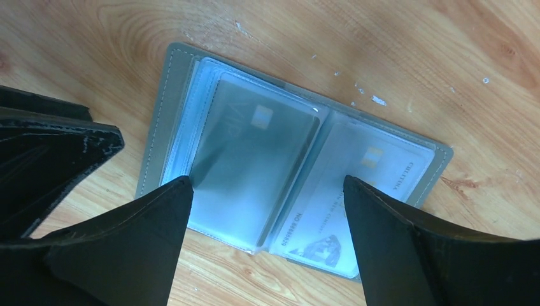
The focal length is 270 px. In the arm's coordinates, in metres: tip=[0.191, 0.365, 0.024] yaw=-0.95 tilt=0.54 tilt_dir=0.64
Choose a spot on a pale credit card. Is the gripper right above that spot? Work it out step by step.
Pale credit card: pixel (364, 153)
Spot straight below the gripper: (256, 184)
Gap right in the image ~ 0.058 m
Gap up in the image ~ 0.018 m
Image right, in the arm's axes = (cos(yaw), sin(yaw)) = (cos(-0.95), sin(-0.95)) = (0.582, -0.813)
Image up, in the arm's axes = (-sin(yaw), cos(yaw)) = (0.813, 0.582)
Move = gap right * image right + gap up * image up = 0.058 * (0.582, -0.813) + 0.018 * (0.813, 0.582) = (0.048, -0.037) m
Target = tip + move = (0.191, 0.365) + (0.048, -0.037) = (0.239, 0.328) m
Length of the move = sqrt(0.048**2 + (-0.037)**2) = 0.061 m
Lined up (within 0.02 m)? 0.061 >= 0.02, so no
